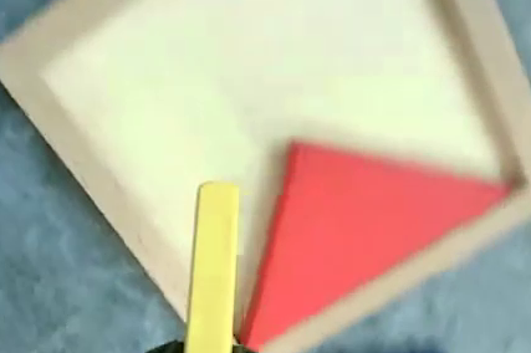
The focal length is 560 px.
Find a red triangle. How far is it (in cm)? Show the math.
Location: (360, 225)
Edge pixels: (300, 142), (381, 275)
Size in the image = √((381 − 300)² + (275 − 142)²) = 156 px
Physical size ≈ 4.9 cm
Depth = focal length × physical size / size in the image = 560 × 4.9 / 156 = 17.6 cm
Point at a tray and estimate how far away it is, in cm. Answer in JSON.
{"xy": [111, 193], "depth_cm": 16.4}
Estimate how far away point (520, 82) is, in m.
0.166
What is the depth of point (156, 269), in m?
0.171
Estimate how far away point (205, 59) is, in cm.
15.8
